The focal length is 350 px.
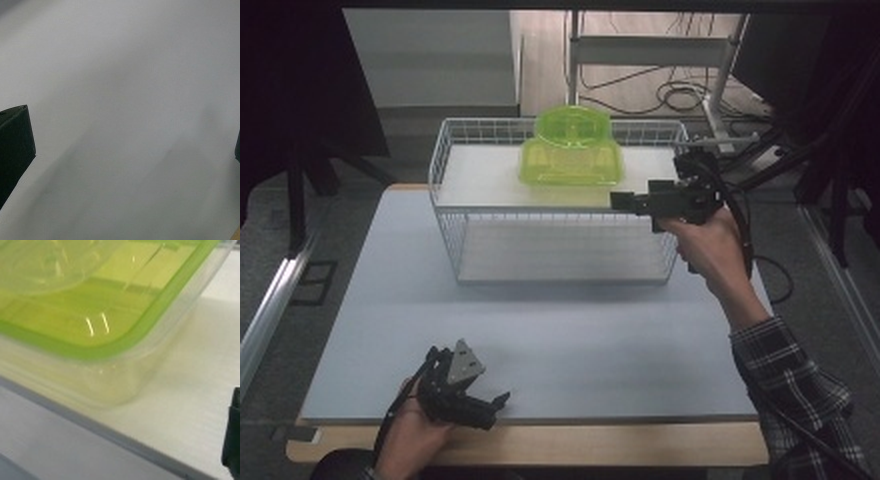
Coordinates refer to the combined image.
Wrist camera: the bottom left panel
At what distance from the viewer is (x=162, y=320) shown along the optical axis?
0.453ft

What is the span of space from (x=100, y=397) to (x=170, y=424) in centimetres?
3.6

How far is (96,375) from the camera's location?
0.163 metres

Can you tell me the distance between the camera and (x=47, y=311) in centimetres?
16.7

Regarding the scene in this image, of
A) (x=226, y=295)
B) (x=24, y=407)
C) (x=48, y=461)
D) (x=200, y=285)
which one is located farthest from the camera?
(x=24, y=407)

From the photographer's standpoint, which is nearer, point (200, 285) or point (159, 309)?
point (159, 309)

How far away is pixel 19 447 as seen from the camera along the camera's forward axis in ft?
1.237

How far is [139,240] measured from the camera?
0.198m

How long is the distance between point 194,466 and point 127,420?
0.035 metres

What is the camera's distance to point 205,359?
18.3cm

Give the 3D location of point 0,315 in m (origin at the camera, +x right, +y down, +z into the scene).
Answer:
(-0.059, -0.022, 0.167)

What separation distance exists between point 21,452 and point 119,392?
0.814ft

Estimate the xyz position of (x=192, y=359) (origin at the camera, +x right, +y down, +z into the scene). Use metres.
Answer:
(0.035, 0.000, 0.184)

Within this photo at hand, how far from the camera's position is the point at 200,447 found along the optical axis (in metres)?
0.150

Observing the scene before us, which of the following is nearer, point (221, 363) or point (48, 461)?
point (221, 363)

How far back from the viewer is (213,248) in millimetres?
164

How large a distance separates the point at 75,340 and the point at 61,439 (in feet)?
0.862
